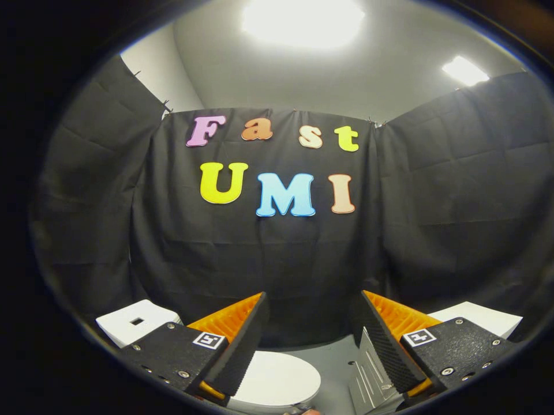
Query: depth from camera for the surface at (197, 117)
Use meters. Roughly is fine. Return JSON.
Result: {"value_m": 1.36}
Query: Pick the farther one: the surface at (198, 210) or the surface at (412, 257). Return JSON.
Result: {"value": "surface at (198, 210)"}
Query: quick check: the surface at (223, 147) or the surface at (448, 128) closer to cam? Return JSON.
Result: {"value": "surface at (448, 128)"}
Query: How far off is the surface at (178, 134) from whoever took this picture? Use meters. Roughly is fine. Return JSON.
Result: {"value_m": 1.27}
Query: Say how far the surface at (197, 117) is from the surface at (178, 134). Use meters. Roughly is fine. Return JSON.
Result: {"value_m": 0.25}
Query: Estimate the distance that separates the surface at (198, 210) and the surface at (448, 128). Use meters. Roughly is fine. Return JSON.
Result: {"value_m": 1.60}
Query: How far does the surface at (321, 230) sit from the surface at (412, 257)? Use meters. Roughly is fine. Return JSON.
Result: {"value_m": 0.56}
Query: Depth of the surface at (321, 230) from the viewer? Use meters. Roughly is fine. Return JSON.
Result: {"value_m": 1.11}
